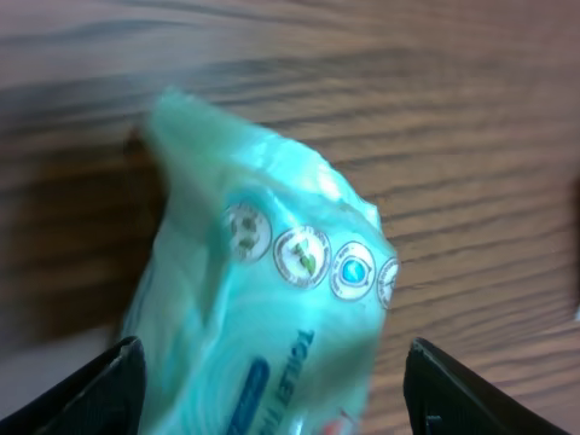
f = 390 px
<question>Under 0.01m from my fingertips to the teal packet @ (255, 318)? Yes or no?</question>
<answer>no</answer>
